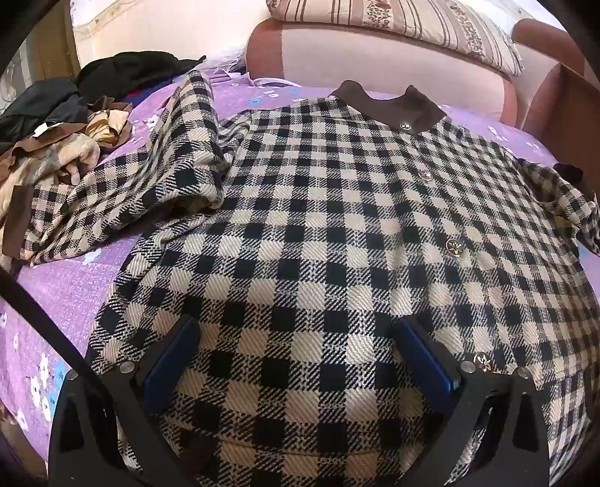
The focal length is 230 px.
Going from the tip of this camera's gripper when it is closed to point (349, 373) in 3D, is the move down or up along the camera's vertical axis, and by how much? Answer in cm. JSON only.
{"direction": "down", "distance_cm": 2.4}

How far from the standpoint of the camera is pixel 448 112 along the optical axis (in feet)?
1.095

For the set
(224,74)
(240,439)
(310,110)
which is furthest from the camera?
(224,74)

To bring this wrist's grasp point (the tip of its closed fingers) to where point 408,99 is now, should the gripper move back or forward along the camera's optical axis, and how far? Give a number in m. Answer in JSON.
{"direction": "forward", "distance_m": 0.122}

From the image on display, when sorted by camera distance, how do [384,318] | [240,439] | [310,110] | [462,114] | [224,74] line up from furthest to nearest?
[224,74], [462,114], [310,110], [384,318], [240,439]

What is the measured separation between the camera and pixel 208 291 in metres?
0.122

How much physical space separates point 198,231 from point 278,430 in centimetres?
13.2

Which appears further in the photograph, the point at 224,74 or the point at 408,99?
the point at 224,74

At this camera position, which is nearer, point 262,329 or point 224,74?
point 262,329

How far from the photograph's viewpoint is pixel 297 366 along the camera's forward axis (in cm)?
10.0

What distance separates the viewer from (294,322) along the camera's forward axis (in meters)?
0.112

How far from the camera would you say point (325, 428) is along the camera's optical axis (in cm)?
8.2

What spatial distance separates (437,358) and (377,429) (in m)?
0.045

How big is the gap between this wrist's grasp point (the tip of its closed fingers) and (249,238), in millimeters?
54

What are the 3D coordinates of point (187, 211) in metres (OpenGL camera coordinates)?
(-0.082, 0.029, -0.154)

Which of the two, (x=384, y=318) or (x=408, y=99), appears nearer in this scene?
(x=384, y=318)

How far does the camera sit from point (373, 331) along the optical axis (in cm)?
10.8

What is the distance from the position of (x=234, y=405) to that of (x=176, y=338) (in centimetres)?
4.2

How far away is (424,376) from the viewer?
0.077 m

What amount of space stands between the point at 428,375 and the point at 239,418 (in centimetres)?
8.8

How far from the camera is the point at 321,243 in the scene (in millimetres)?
141

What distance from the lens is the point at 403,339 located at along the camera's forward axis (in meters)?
0.097

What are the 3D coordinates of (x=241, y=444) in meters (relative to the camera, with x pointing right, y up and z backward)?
(-0.027, -0.091, -0.077)

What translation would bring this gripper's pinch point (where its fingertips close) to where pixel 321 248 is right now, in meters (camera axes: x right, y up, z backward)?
(0.014, 0.036, -0.008)

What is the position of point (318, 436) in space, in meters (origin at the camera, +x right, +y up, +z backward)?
(0.009, -0.085, -0.080)

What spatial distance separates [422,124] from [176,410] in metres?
0.358
